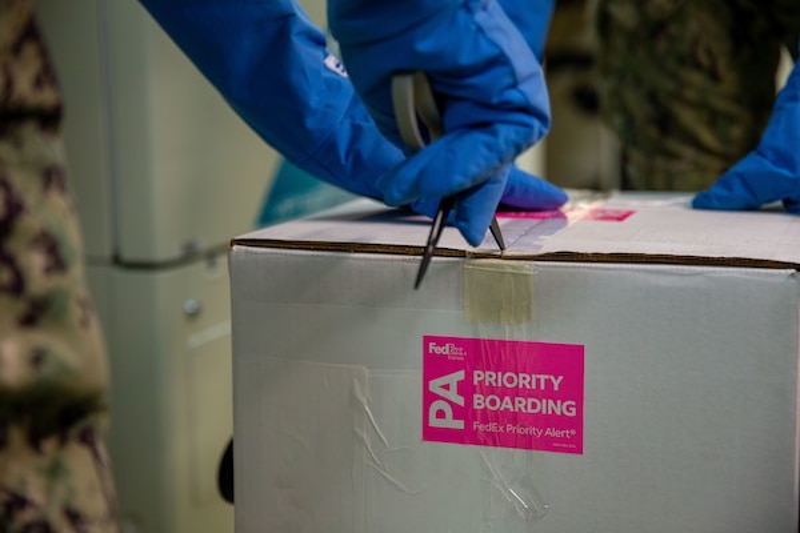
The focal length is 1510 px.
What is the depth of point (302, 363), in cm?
121.4
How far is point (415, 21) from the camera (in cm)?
105.4
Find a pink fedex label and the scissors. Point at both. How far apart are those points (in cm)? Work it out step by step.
Pink fedex label: pixel (503, 393), depth ~ 117.0 cm
Scissors: pixel (414, 139), depth ~ 110.4 cm
Gap in the image plane ~ 20.4 cm
Depth gap = 117.0 - 110.4 = 6.6 cm
Straight-line distance = sqrt(gap in the image plane**2 + depth gap**2) = sqrt(20.4**2 + 6.6**2) = 21.4 cm
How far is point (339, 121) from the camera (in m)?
1.332
